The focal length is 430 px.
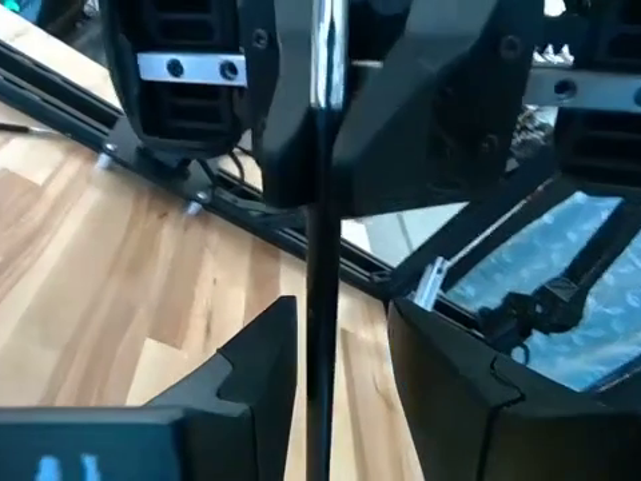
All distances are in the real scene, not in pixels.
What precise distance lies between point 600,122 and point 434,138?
2.18 inches

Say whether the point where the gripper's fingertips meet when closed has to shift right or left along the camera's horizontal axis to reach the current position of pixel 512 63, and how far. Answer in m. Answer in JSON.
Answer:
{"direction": "right", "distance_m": 0.040}

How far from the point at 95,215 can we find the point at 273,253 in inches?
8.49

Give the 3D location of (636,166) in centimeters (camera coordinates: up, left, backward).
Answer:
(2.2, -9.6, -13.2)

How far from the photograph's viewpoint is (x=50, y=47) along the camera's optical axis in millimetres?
525

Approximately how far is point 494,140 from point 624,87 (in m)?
0.039

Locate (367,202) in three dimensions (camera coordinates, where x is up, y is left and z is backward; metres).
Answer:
(0.007, -0.009, -0.081)

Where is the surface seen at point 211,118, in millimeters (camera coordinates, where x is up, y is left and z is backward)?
(45, 40, -159)

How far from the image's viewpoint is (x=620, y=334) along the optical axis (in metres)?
1.894

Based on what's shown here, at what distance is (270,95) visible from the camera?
0.415 feet

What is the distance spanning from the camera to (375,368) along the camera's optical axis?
0.528 meters

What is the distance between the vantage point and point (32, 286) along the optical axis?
321 mm

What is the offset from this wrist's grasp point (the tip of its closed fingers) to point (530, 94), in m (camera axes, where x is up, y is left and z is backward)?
(0.061, -0.052, -0.014)

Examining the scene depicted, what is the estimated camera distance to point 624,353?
1.864 m

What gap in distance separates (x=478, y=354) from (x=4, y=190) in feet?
1.370

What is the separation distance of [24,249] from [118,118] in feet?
0.709

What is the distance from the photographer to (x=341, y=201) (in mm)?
75

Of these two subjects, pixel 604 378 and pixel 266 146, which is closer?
pixel 266 146

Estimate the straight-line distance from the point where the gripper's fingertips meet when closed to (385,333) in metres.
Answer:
0.504

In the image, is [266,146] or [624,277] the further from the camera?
[624,277]

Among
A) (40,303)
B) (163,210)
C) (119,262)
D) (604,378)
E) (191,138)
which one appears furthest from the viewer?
(604,378)

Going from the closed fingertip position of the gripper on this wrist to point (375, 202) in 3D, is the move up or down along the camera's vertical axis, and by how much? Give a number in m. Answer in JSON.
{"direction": "up", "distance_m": 0.028}

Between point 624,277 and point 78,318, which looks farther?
point 624,277

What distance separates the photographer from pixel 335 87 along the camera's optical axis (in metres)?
0.088

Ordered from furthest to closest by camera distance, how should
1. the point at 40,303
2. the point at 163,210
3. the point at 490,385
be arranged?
the point at 163,210, the point at 40,303, the point at 490,385

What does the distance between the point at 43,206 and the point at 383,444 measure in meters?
0.401

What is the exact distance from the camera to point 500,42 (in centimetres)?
10.6
